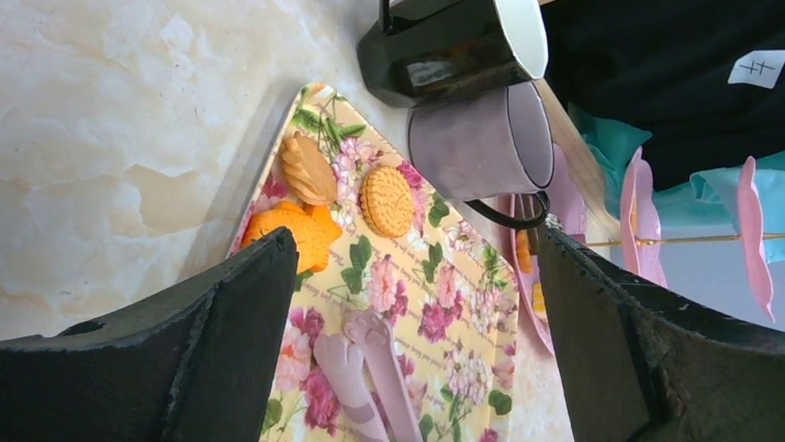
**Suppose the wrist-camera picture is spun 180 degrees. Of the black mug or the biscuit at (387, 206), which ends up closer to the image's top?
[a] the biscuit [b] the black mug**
a

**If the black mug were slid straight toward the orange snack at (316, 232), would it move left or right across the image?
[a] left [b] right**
a

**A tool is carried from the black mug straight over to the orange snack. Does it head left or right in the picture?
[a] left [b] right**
a

